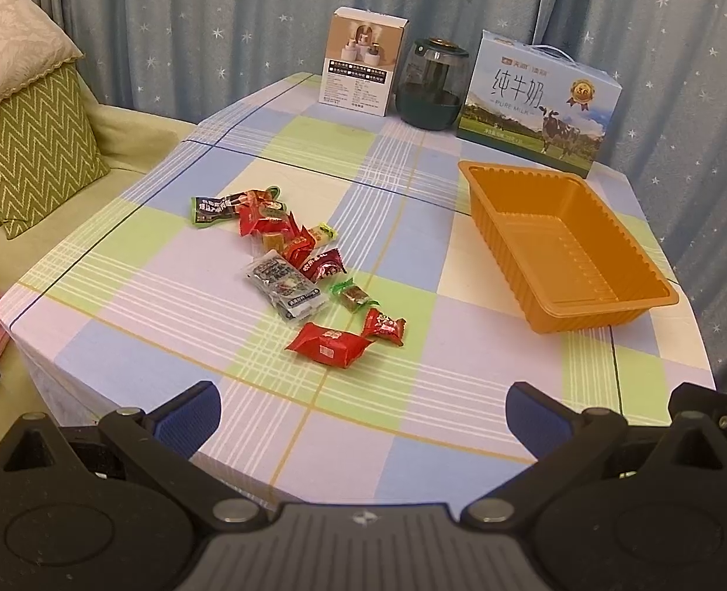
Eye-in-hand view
Operator: What's the depth of point (x=135, y=103) in this frame?
Robot: 113.2 cm
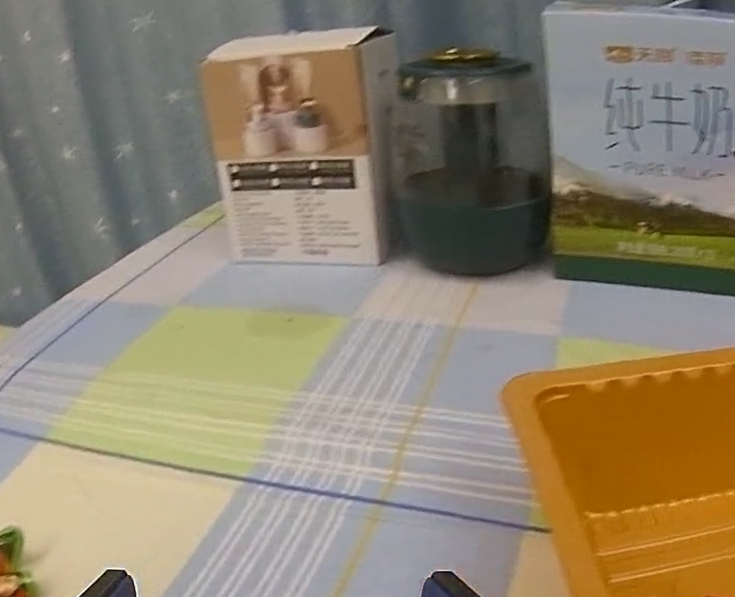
Operator: What's the depth of point (x=640, y=188) in this frame?
Robot: 49.4 cm
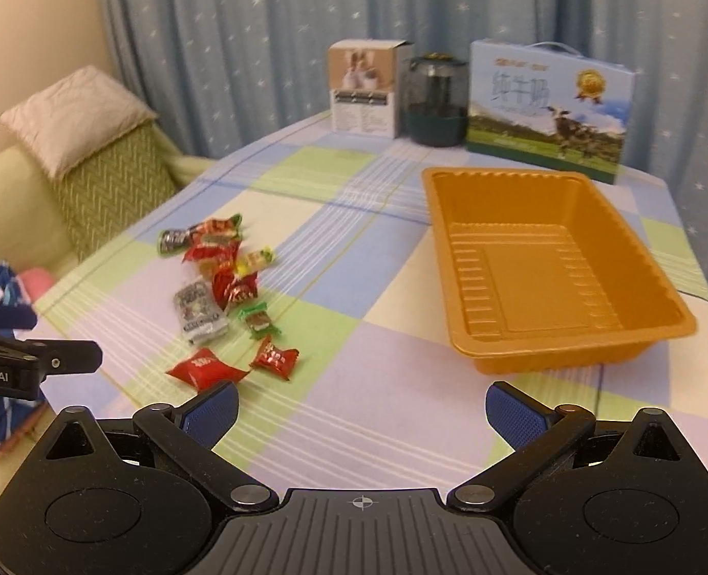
Operator: What's the depth of point (x=459, y=221) in this frame?
Robot: 44.7 cm
